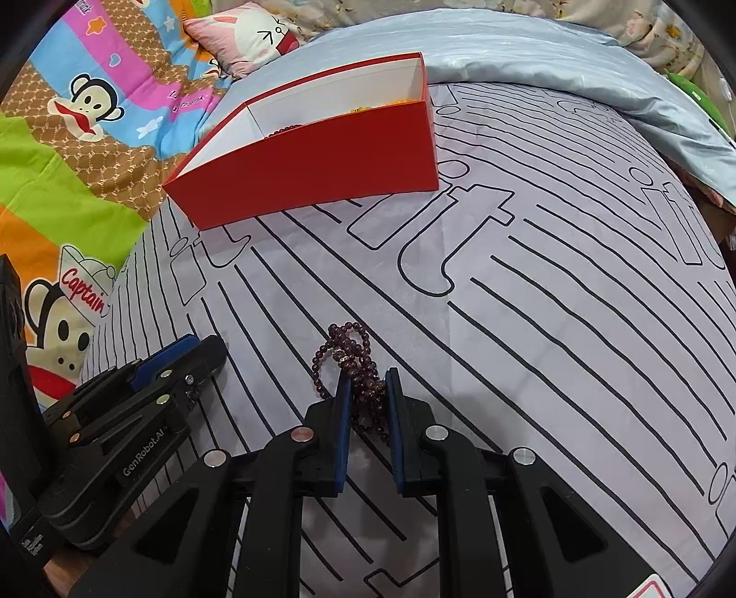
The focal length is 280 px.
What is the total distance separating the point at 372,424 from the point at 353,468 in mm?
23

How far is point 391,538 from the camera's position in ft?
0.31

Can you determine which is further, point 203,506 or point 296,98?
point 296,98

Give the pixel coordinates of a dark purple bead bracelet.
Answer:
(351, 356)

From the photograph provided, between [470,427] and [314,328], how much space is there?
9.5 centimetres

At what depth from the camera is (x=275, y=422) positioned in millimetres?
134

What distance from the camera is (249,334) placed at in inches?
6.49

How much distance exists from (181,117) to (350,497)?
68.4 cm

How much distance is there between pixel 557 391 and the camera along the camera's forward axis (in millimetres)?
104

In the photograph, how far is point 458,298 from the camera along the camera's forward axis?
0.14 m

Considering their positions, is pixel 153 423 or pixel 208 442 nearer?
pixel 153 423

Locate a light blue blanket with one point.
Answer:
(552, 60)

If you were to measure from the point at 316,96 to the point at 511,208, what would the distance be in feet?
0.87

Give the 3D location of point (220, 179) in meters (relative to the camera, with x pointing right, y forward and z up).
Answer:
(-0.114, 0.180, 0.100)

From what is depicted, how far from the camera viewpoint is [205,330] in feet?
0.58

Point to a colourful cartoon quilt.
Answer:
(69, 161)

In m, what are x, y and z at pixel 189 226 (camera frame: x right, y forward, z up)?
(-0.198, 0.259, 0.092)

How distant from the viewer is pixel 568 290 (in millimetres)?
122

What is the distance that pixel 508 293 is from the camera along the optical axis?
0.434 feet

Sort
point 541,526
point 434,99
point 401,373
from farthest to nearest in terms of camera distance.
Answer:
point 434,99 > point 401,373 > point 541,526
